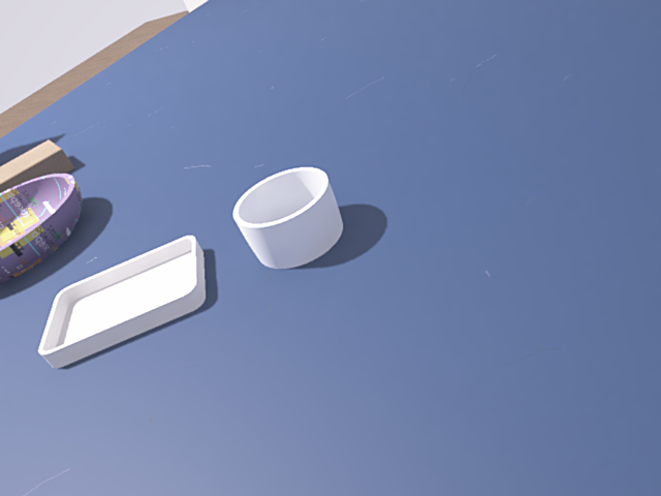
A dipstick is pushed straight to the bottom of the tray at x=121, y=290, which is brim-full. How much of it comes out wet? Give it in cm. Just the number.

0.8

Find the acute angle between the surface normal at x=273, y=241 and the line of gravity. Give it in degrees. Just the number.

88

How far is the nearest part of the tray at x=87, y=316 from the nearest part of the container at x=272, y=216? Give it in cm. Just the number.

2.8

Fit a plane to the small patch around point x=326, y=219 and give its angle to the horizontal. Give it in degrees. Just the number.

88

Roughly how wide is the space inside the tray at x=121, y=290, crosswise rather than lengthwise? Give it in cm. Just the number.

5.0

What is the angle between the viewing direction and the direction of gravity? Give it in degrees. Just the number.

57

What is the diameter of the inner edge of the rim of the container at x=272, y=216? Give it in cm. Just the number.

4.3

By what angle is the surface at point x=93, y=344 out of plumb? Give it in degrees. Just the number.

0

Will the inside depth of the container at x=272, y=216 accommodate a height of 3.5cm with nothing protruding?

No

